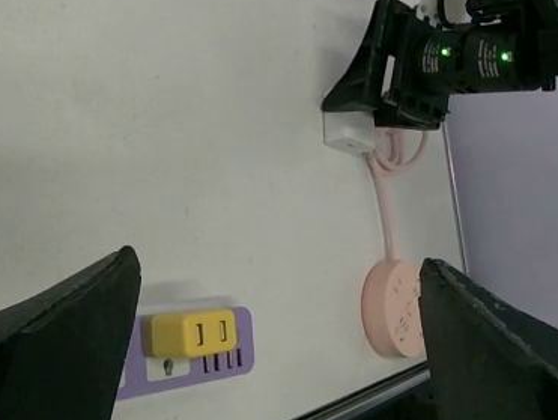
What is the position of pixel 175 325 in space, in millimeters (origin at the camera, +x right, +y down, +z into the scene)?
(-60, 68, 348)

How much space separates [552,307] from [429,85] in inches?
17.18

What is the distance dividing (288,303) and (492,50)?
10.64 inches

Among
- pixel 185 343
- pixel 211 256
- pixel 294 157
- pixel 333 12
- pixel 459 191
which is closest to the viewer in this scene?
pixel 185 343

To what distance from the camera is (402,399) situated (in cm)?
61.3

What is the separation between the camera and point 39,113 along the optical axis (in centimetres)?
37.4

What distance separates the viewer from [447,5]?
529 millimetres

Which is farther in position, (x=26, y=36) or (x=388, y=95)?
(x=388, y=95)

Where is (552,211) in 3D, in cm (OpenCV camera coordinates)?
(37.2, 0.2, 78.3)

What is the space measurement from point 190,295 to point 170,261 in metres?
0.031

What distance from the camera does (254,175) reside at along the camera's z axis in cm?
51.1

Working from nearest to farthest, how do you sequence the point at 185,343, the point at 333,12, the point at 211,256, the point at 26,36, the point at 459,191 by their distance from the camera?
the point at 185,343, the point at 26,36, the point at 211,256, the point at 333,12, the point at 459,191

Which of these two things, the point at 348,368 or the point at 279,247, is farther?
the point at 348,368

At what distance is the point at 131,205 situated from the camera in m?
0.414

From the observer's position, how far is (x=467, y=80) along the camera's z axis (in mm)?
482

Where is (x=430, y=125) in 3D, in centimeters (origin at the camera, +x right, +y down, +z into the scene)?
(14.7, -8.1, 56.1)

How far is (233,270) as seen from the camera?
47.8 centimetres

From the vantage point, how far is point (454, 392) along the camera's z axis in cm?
11.3

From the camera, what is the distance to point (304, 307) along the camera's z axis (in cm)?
53.5

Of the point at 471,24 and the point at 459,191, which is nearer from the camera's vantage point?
the point at 471,24

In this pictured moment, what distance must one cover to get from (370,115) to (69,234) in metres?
0.342

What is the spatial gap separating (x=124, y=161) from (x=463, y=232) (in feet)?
1.950

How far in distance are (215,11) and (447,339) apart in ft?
1.442
